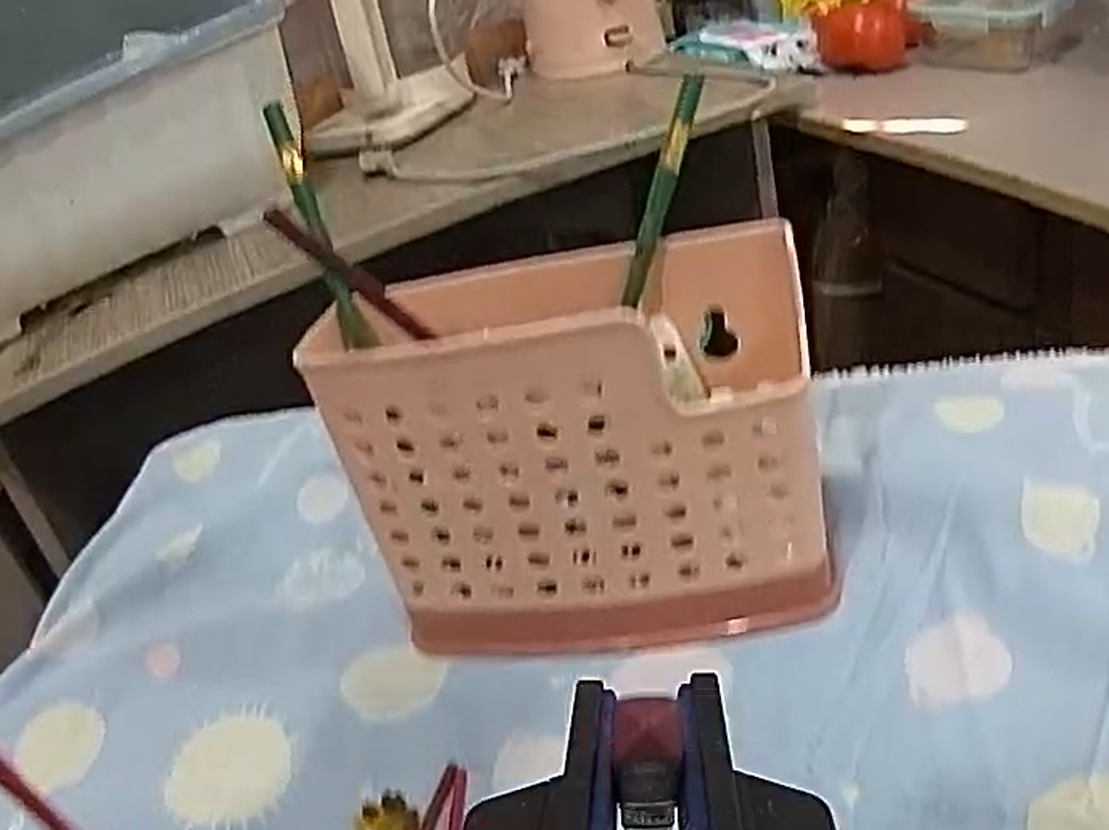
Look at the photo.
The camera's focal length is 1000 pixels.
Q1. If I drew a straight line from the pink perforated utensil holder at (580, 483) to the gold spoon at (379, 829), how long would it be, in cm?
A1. Taking depth into account, the pink perforated utensil holder at (580, 483) and the gold spoon at (379, 829) are 15.1 cm apart.

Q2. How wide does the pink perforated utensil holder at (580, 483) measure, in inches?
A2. Measured across, the pink perforated utensil holder at (580, 483) comes to 7.2 in.

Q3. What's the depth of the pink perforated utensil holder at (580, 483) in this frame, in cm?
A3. The pink perforated utensil holder at (580, 483) has a depth from the camera of 37.0 cm.

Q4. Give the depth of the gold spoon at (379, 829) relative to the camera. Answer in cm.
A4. Along the camera's viewing axis, the gold spoon at (379, 829) is 34.5 cm out.

